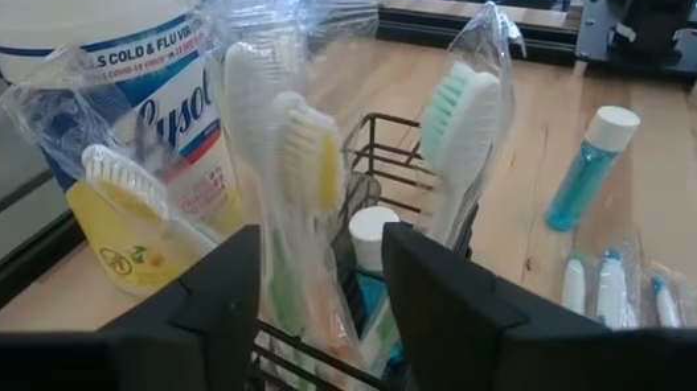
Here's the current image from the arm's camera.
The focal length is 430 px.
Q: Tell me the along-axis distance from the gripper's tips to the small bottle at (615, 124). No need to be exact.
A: 15 cm
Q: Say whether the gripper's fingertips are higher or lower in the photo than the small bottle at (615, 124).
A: lower
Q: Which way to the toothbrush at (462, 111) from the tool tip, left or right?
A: right
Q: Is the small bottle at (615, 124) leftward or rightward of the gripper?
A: right
